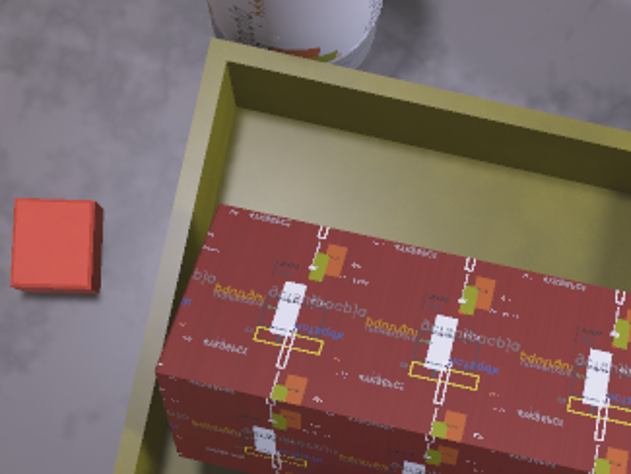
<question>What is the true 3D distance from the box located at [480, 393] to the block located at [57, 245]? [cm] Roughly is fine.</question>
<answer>21 cm</answer>
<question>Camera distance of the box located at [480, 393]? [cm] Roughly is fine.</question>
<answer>38 cm</answer>
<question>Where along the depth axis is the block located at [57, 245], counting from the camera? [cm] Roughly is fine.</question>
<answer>49 cm</answer>
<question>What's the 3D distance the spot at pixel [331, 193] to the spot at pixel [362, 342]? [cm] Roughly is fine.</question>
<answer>15 cm</answer>
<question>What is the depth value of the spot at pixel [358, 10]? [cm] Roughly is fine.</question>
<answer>44 cm</answer>
